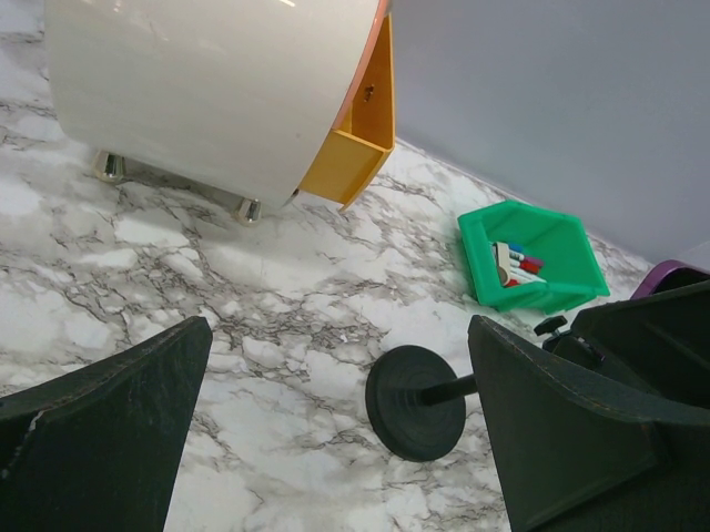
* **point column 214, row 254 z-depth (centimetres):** 40
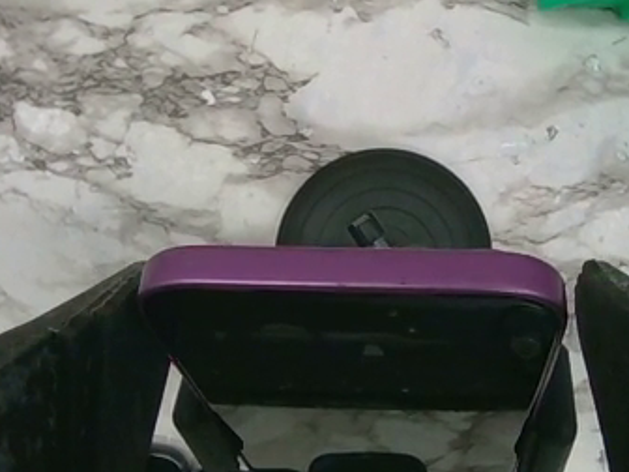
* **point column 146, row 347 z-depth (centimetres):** 14
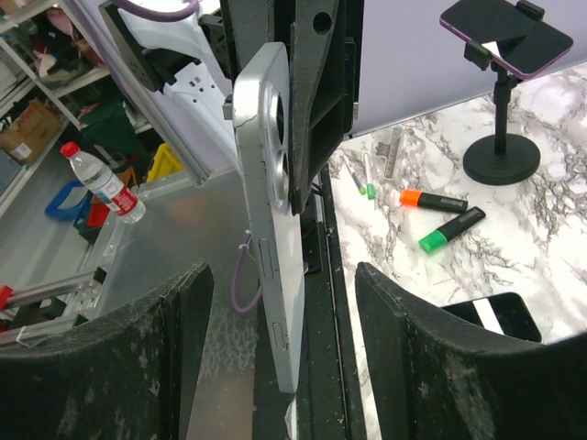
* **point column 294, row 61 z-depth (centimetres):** 15
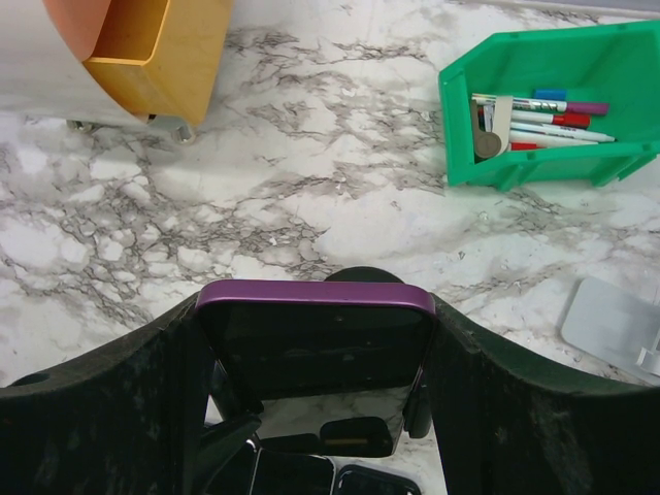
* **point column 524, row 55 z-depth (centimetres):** 36
